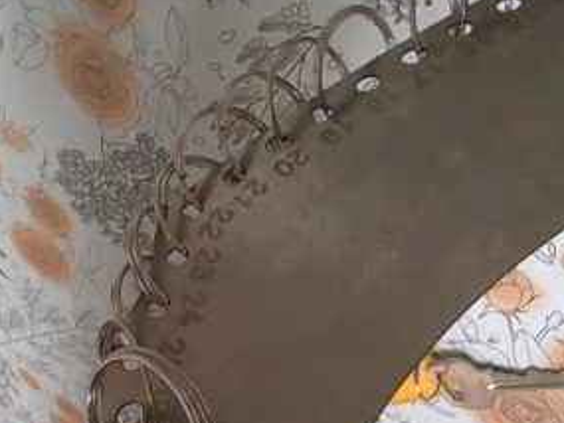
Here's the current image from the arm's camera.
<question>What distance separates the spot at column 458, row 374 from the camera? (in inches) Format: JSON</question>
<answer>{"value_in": 11.0}</answer>
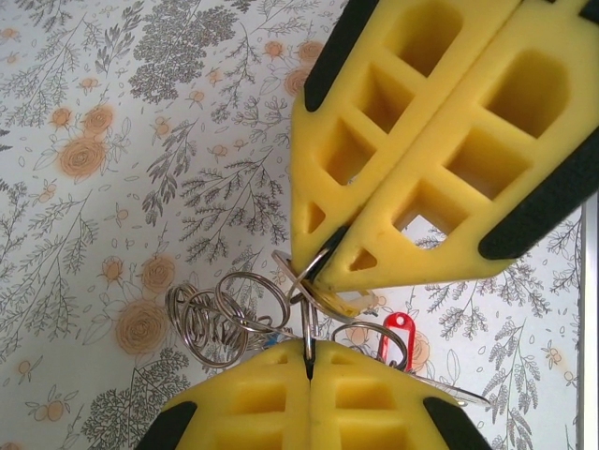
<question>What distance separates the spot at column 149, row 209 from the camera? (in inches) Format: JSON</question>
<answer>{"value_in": 12.3}</answer>
